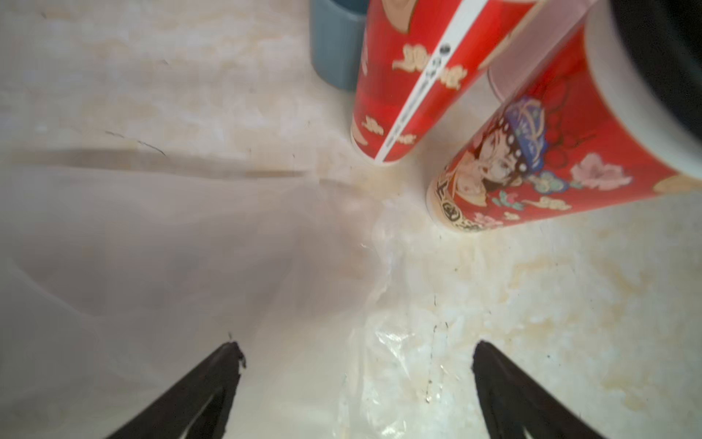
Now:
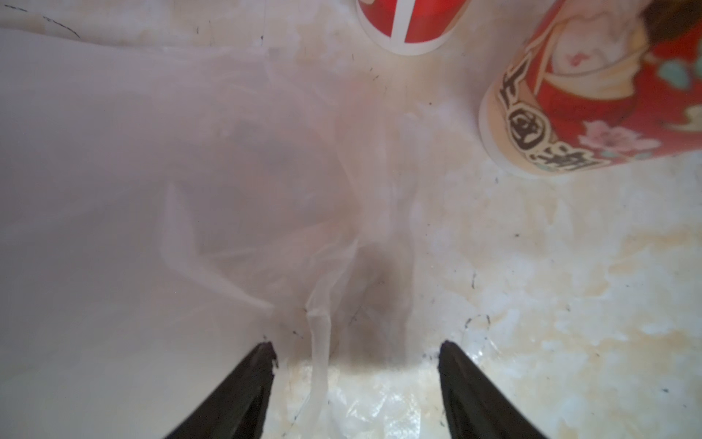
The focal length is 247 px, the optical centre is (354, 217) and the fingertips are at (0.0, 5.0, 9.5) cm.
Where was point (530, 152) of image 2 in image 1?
[455, 222]
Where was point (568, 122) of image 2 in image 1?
[468, 212]
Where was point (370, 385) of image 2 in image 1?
[379, 380]
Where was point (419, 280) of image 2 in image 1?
[404, 304]
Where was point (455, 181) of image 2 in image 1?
[417, 239]
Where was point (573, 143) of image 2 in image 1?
[473, 220]
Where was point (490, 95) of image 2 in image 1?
[431, 190]
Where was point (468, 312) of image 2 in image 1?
[434, 321]
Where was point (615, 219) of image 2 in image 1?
[506, 255]
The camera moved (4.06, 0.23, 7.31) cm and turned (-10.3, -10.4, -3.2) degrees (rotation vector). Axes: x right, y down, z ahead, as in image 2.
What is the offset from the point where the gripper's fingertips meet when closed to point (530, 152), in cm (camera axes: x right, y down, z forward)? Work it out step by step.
In image 1: (455, 222)
Lens distortion: small, but non-square pixels can throw off triangulation
Depth by eye ~ 11.1 cm
Right of the camera ~ 7.9 cm
Down from the camera ~ -2.7 cm
From the fingertips = (right, down, depth) - fingertips = (7.9, -2.7, 11.1) - (0.0, 5.0, 9.5) = (7.9, -7.7, 1.6) cm
Would closing now pinch that exact spot? no
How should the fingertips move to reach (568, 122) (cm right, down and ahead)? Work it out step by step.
In image 1: (468, 212)
Lens distortion: small, but non-square pixels can throw off triangulation
Depth by eye ~ 8.7 cm
Right of the camera ~ 7.6 cm
Down from the camera ~ -3.1 cm
From the fingertips = (right, down, depth) - fingertips = (7.6, -3.1, 8.7) - (0.0, 5.0, 9.5) = (7.6, -8.1, -0.8) cm
Would closing now pinch that exact spot? no
